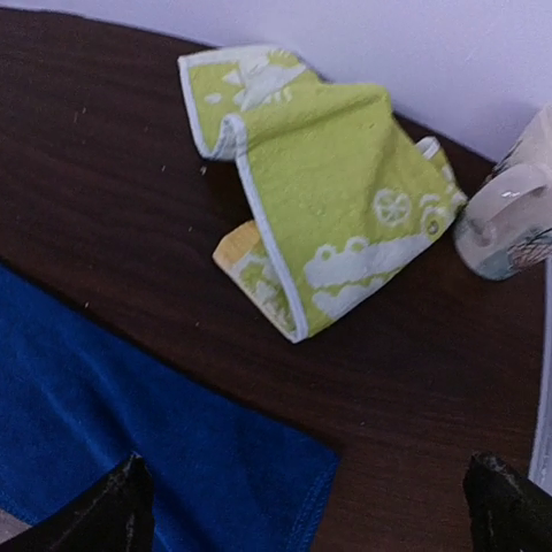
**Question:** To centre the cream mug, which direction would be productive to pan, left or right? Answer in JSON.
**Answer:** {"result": "right"}

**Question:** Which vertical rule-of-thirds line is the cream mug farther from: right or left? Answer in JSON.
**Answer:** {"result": "left"}

